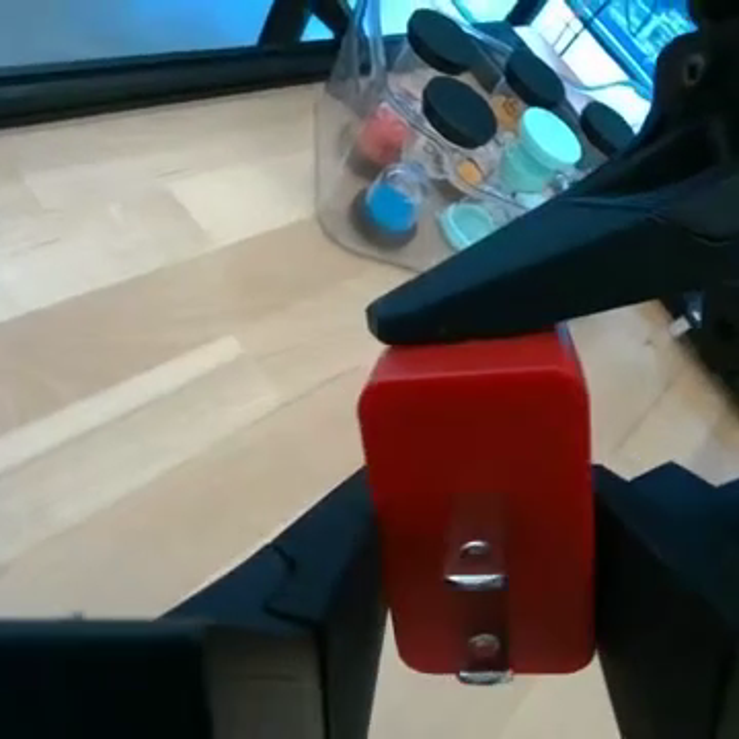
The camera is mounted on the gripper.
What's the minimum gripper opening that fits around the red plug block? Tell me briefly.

About 2.7 cm.

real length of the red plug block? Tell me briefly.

4.6 cm.

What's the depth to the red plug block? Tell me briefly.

Depth: 8.0 cm.

